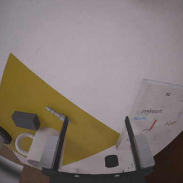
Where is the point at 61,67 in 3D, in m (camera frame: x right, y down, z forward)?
(-0.044, -0.034, 0.143)

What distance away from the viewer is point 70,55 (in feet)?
0.437

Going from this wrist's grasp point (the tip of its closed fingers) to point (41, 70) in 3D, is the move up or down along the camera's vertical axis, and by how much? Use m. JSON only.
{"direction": "up", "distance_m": 0.073}

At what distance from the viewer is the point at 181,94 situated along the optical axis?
0.143 m

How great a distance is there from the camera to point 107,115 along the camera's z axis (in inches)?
7.43

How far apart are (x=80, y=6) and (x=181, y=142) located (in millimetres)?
542

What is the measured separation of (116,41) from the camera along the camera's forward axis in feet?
0.403

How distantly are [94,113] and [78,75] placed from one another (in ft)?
0.247

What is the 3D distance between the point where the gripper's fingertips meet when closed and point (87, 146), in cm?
14.5

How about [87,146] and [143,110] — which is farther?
[87,146]

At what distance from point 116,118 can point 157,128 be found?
104 millimetres

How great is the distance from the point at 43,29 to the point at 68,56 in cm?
5.4

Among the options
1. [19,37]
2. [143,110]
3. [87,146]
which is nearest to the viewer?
[19,37]

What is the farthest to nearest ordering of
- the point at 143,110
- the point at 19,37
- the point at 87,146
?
the point at 87,146 → the point at 143,110 → the point at 19,37

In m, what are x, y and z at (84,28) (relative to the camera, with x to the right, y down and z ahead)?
(-0.009, -0.079, 0.115)

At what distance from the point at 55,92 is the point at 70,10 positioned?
0.125m

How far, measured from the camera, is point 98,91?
16.2 cm

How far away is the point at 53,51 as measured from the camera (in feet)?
0.426

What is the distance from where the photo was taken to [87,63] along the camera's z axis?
140 mm

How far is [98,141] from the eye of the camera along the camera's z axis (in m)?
0.234

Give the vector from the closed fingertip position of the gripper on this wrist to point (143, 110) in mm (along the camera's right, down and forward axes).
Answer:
(81, -9, 11)

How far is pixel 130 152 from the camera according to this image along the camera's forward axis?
0.278 metres

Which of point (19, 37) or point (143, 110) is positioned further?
point (143, 110)

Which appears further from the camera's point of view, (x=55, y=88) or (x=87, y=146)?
(x=87, y=146)

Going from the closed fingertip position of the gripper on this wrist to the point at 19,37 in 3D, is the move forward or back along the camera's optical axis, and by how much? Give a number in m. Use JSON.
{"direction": "back", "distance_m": 0.033}

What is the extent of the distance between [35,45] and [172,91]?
0.748 feet

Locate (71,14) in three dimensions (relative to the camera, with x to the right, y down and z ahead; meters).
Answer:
(-0.027, -0.097, 0.105)
